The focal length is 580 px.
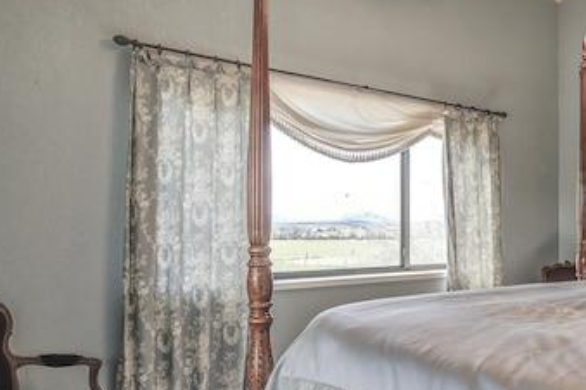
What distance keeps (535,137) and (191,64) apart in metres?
2.62

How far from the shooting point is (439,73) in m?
4.00

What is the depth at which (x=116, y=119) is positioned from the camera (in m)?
3.14

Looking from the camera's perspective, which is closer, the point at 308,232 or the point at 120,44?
the point at 120,44

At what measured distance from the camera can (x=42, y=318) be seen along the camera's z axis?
117 inches

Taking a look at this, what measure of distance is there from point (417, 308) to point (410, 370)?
0.46 m

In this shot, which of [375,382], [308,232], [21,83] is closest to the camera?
[375,382]

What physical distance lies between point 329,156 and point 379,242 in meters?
0.73

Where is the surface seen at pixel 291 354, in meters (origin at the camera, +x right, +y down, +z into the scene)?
(0.00, 0.48, 1.74)

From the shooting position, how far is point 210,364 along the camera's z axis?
313cm

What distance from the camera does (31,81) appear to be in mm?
3001

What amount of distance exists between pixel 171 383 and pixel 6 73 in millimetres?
1683

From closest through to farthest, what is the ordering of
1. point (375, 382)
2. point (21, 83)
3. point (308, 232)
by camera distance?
point (375, 382)
point (21, 83)
point (308, 232)

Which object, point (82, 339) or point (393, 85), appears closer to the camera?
point (82, 339)

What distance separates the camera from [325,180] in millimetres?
3758

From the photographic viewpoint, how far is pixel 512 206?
4194 mm

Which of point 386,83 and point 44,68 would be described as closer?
point 44,68

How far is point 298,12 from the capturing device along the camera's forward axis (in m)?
3.59

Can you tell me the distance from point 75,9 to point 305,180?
1.52 metres

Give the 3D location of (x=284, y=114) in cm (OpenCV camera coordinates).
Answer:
(-4, -46, 345)

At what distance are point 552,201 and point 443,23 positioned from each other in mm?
1613

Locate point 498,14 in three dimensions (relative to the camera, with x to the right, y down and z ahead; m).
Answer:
(1.52, -1.33, 4.19)

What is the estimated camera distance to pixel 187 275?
3.12 m
